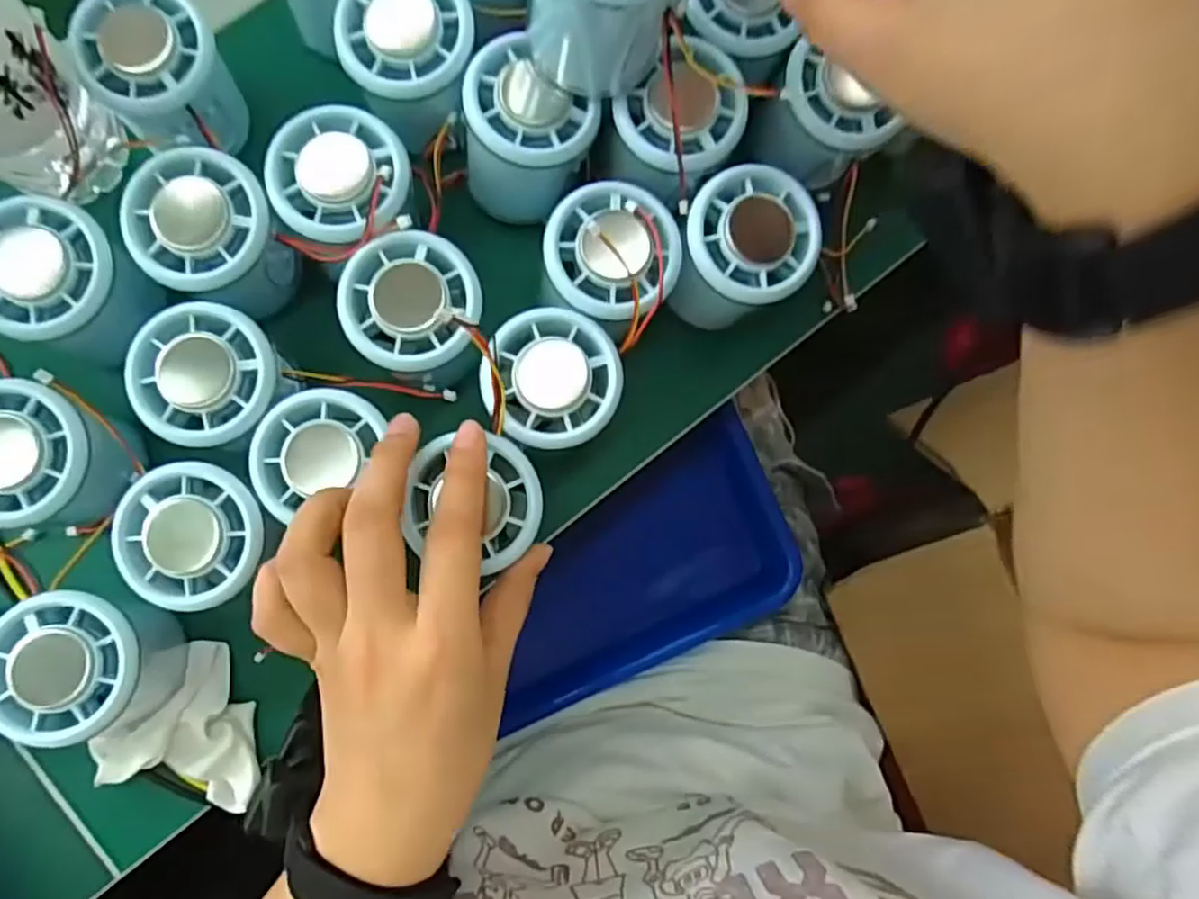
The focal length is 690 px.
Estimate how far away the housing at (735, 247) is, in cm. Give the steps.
Opposite edges: (734, 165), (734, 324)
Real span ~ 7.2 cm
Apparent span = 324 - 165 = 159 px
Distance = focal length * real span / apparent span = 690 * 7.2 / 159 = 31.2 cm
